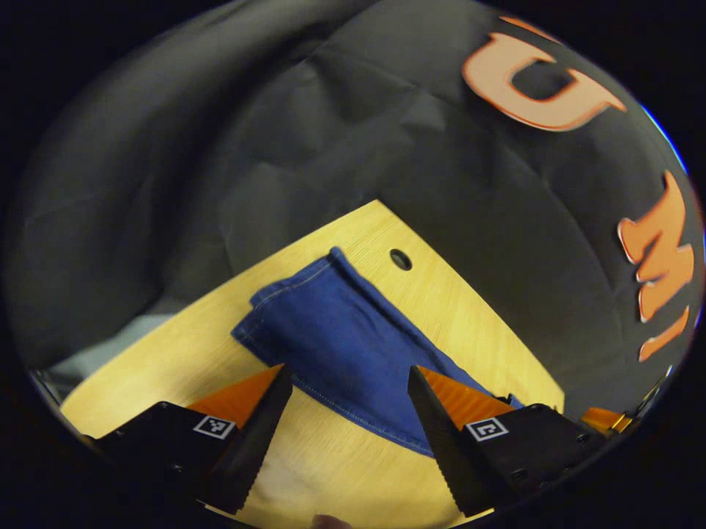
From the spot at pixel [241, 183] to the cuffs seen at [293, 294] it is 47.2 centimetres.
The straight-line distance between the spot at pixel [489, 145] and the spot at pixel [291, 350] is 53.0 centimetres.
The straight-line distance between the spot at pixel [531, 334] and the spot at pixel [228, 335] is 75.9 centimetres.
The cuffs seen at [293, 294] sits 26.7 centimetres from the camera.
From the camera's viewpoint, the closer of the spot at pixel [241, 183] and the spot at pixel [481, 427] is the spot at pixel [481, 427].
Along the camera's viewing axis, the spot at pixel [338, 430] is 18.0 centimetres out.
